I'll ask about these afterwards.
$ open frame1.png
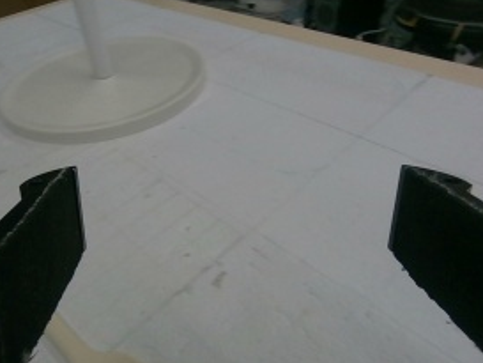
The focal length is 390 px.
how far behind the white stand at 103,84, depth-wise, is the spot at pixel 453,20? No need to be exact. 0.65 m
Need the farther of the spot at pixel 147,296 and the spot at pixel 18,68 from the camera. The spot at pixel 18,68
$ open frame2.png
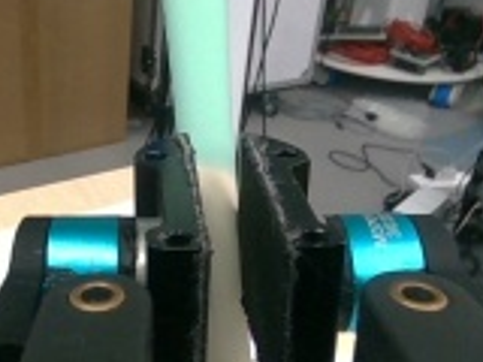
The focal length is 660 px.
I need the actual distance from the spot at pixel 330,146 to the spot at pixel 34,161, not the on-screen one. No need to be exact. 1.11 m
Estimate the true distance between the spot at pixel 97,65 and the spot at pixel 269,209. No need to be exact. 2.09 m
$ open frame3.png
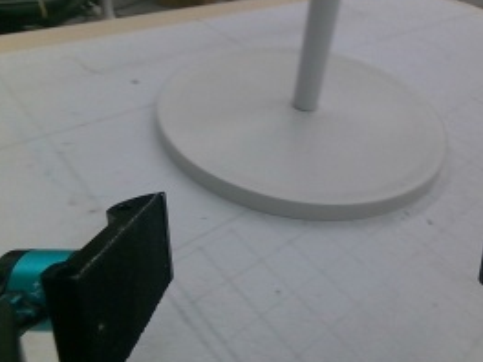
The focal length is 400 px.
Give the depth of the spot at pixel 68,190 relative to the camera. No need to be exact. 0.23 m
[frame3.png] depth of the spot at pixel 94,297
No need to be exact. 0.07 m
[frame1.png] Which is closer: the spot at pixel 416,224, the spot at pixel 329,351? The spot at pixel 416,224
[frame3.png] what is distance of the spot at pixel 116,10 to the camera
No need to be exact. 2.24 m
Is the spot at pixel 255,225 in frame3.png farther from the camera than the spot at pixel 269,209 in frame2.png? Yes
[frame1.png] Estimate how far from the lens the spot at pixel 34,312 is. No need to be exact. 0.07 m
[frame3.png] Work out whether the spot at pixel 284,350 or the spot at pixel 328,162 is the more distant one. The spot at pixel 328,162
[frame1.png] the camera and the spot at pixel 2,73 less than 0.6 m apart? Yes
